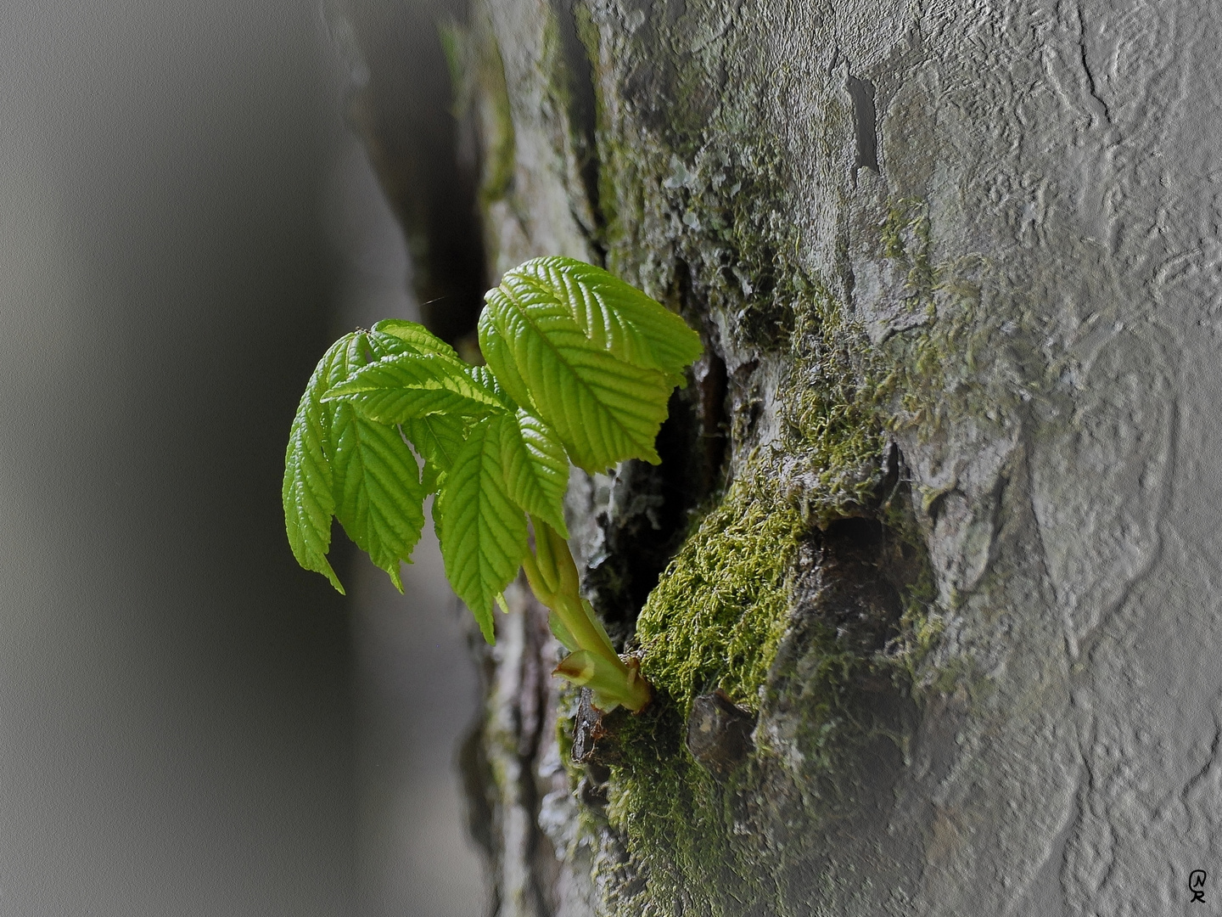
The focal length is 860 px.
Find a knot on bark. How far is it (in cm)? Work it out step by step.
Position in the image: (719, 733)
Endpoints: (711, 694), (727, 773)
Size in pixels = sqrt((727 - 711)^2 + (773 - 694)^2) = 81 px
Actual size ≈ 1.8 cm
Distance from the camera = focal length * actual size / size in pixels = 860 * 1.8 / 81 = 19.1 cm
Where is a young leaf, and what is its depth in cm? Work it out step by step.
Position in the image: (311, 472)
Endpoints: (308, 567), (335, 342)
Size in pixels = sqrt((335 - 308)^2 + (567 - 342)^2) = 227 px
Actual size ≈ 4.7 cm
Distance from the camera = focal length * actual size / size in pixels = 860 * 4.7 / 227 = 17.8 cm
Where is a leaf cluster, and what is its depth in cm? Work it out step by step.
Position in the image: (482, 423)
Endpoints: (288, 530), (676, 317)
Size in pixels = sqrt((676 - 288)^2 + (530 - 317)^2) = 443 px
Actual size ≈ 8.9 cm
Distance from the camera = focal length * actual size / size in pixels = 860 * 8.9 / 443 = 17.3 cm
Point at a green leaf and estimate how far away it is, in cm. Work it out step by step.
Position in the image: (349, 471)
Endpoints: (341, 339), (341, 591)
Size in pixels = 591 - 339 = 252 px
Actual size ≈ 5.2 cm
Distance from the camera = focal length * actual size / size in pixels = 860 * 5.2 / 252 = 17.7 cm
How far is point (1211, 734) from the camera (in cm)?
14.5
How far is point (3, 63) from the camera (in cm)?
27.4
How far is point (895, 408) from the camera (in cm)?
17.8
